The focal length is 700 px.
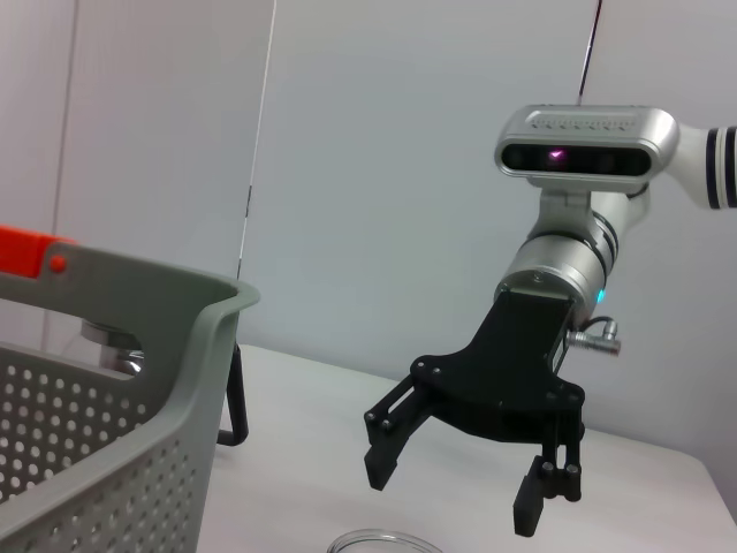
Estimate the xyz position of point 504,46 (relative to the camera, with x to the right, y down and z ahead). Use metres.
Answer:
(0.168, -0.275, 0.824)

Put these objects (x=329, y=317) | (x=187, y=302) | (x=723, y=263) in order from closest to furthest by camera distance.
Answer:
(x=187, y=302) < (x=723, y=263) < (x=329, y=317)

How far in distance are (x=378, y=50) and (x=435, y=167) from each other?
16.1 cm

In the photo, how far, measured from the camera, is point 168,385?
13.78 inches

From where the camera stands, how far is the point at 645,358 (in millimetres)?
818

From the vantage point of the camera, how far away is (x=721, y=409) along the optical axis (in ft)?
2.627

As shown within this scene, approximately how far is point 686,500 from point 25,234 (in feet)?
2.003

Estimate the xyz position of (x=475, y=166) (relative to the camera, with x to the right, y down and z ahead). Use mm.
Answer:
(138, -139, 847)

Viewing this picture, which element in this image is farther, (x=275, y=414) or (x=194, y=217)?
(x=194, y=217)

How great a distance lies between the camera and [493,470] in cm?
65.3

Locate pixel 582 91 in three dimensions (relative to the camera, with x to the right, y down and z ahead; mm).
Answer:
(253, -218, 809)

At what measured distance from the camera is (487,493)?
60.2cm

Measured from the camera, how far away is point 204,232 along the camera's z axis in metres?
0.954

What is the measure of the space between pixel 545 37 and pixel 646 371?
40.3cm

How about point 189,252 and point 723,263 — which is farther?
point 189,252

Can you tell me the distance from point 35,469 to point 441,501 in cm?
31.6

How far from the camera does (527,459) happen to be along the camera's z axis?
27.31 inches

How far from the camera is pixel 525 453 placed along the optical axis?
71.0 centimetres

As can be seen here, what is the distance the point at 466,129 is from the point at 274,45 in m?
0.271

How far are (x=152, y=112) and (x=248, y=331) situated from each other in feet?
1.056

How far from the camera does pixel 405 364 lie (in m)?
0.898

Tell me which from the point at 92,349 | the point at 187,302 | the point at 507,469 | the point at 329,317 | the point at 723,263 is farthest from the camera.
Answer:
the point at 329,317

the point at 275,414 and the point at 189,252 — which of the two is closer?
the point at 275,414
